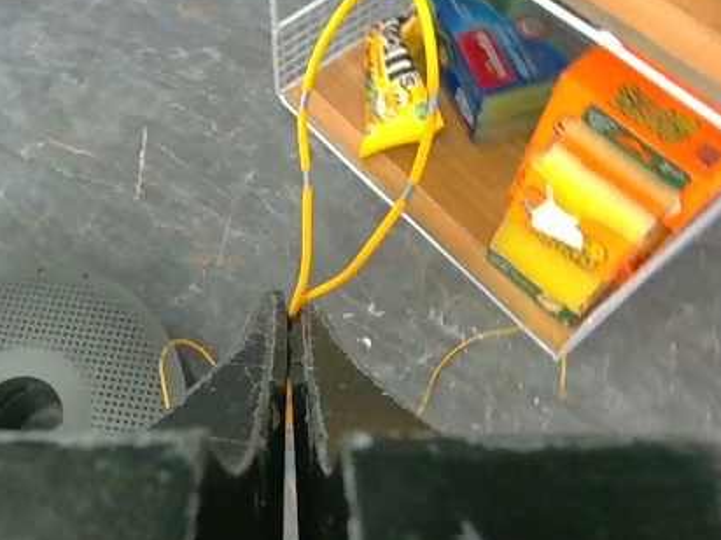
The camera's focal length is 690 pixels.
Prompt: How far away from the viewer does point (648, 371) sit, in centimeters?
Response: Roughly 48.0 cm

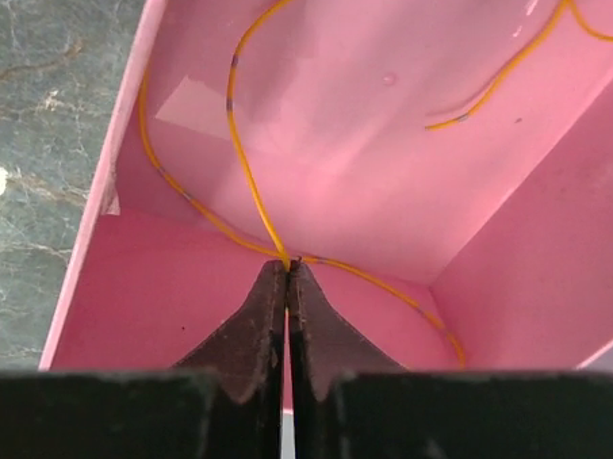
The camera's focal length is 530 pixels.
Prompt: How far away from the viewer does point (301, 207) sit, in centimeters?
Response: Roughly 19.9 cm

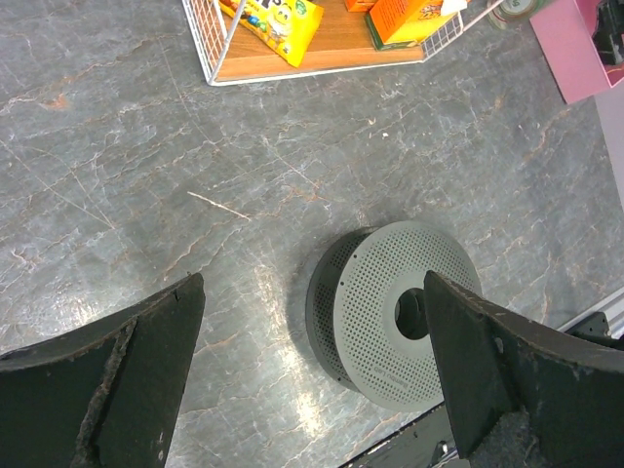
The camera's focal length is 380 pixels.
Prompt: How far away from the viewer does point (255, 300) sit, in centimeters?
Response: Roughly 39.8 cm

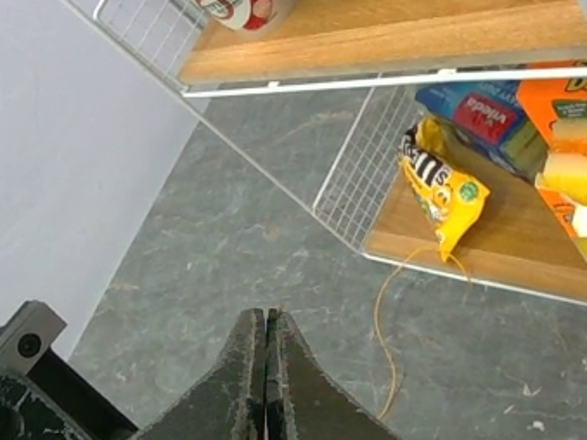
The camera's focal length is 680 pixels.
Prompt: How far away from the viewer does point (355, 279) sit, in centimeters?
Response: Roughly 60.9 cm

